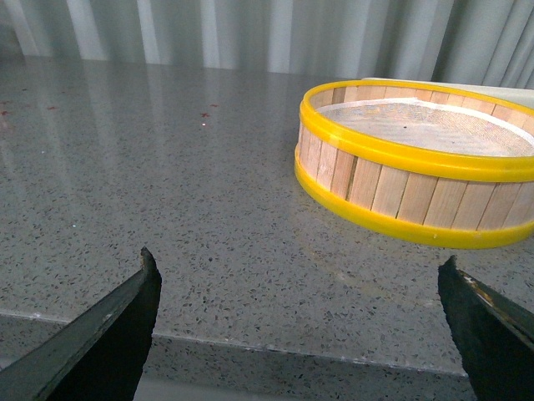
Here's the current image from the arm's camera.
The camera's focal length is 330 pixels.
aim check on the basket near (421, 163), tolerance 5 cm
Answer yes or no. No
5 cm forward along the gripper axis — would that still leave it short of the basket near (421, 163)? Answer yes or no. Yes
